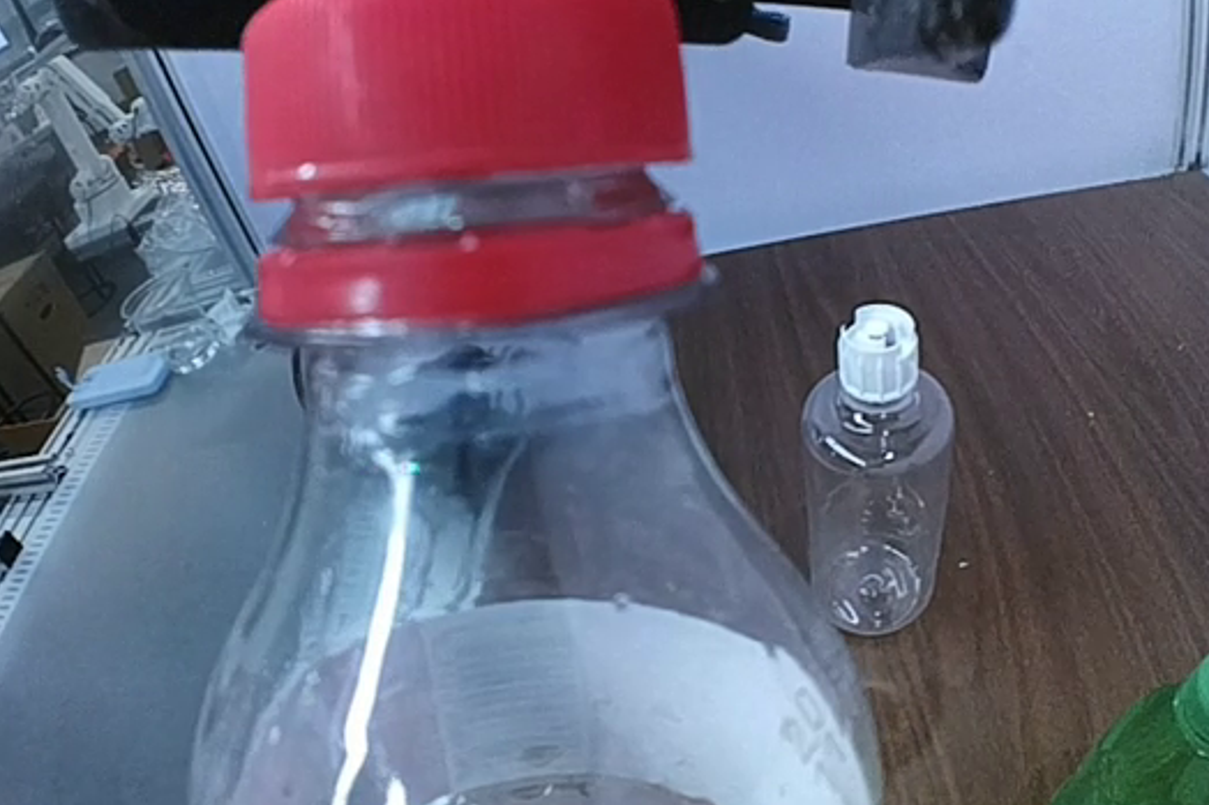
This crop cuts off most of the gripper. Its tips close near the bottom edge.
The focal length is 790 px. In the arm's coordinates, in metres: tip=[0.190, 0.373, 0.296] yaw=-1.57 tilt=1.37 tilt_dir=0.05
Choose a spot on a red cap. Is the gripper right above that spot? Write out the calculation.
Red cap: at (462, 63)
Spot straight below the gripper: (554, 779)
Error right in the picture ≈ 0.016 m, after correcting for the viewing angle (in raw pixels, the point is left of the landing spot)
Error up in the picture ≈ 0.009 m
Picture right, in the arm's axes = (cos(yaw), sin(yaw)) = (cos(-1.57), sin(-1.57)) = (0.001, -1.000)
Picture up, in the arm's axes = (-sin(yaw), cos(yaw)) = (1.000, 0.001)
Move = error right × picture right + error up × picture up = 0.016 × (0.001, -1.000) + 0.009 × (1.000, 0.001) = (0.009, -0.016) m
Target = tip + move = (0.190, 0.373) + (0.009, -0.016) = (0.199, 0.357) m
Distance to move = √(0.009² + (-0.016)²) = 0.018 m
Lined up (within 0.02 m)? 0.018 < 0.02, so yes
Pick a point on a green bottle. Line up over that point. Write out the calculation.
Green bottle: at (1147, 796)
Spot straight below the gripper: (554, 779)
Error right in the picture ≈ 0.159 m
Error up in the picture ≈ 0.016 m, after correcting for the viewing angle (in raw pixels, the point is below the landing spot)
Picture right, in the arm's axes = (cos(yaw), sin(yaw)) = (cos(-1.57), sin(-1.57)) = (0.001, -1.000)
Picture up, in the arm's axes = (-sin(yaw), cos(yaw)) = (1.000, 0.001)
Move = error right × picture right + error up × picture up = 0.159 × (0.001, -1.000) + 0.016 × (1.000, 0.001) = (0.016, -0.159) m
Target = tip + move = (0.190, 0.373) + (0.016, -0.159) = (0.206, 0.214) m
Distance to move = √(0.016² + (-0.159)²) = 0.160 m
Lined up already (within 0.02 m)? 0.160 ≥ 0.02, so no
